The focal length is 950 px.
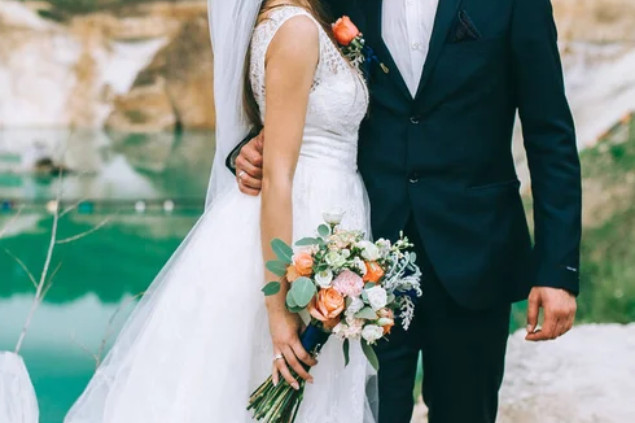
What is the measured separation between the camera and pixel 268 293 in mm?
1592

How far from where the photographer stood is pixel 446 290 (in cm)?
179

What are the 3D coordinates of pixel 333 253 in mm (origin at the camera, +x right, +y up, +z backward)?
(26, -68, -1519)

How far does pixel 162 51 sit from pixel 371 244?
7.81 meters

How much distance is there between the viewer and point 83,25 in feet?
29.9

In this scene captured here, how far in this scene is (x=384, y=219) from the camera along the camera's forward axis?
1816 mm

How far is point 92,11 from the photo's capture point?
29.9ft

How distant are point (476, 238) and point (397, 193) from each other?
17cm

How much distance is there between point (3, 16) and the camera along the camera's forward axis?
893cm

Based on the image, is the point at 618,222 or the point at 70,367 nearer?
the point at 70,367

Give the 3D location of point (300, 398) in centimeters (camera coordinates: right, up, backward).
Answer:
(-3, -32, -163)

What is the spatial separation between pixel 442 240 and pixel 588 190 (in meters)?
5.79

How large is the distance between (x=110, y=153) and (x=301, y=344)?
748cm

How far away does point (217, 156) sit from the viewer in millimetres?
1915

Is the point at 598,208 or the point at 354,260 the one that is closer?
the point at 354,260

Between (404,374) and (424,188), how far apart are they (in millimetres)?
368

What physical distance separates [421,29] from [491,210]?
37 cm

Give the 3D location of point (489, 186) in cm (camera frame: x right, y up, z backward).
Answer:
(33, 5, -182)

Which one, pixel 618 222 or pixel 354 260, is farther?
pixel 618 222

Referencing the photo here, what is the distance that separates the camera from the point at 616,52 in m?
8.14

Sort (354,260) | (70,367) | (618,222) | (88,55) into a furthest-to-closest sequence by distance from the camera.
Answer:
(88,55) → (618,222) → (70,367) → (354,260)

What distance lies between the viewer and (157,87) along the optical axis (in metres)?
8.94

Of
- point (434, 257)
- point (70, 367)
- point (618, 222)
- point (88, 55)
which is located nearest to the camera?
point (434, 257)
